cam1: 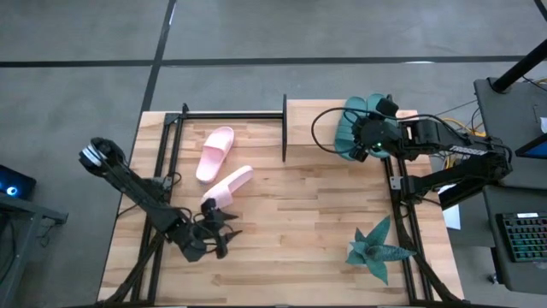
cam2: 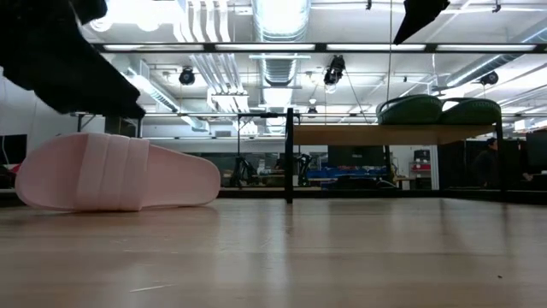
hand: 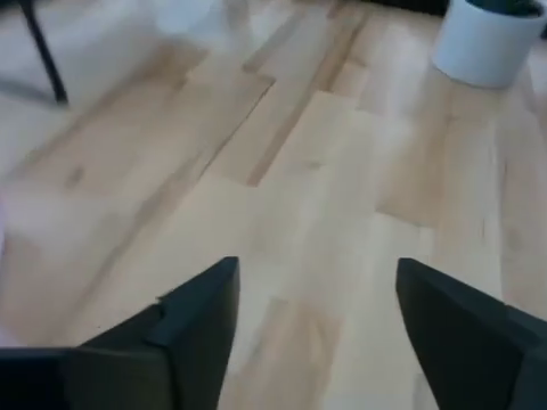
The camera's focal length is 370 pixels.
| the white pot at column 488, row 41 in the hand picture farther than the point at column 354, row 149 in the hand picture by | 5 cm |
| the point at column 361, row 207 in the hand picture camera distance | 28 cm |
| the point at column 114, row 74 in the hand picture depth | 38 cm |
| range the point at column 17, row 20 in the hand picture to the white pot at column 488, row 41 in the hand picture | 54 cm |
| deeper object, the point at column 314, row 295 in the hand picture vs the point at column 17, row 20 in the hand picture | The point at column 17, row 20 in the hand picture |
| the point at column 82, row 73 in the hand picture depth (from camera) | 38 cm |
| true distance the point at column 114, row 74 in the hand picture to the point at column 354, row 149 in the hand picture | 25 cm |
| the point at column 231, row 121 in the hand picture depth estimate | 34 cm |
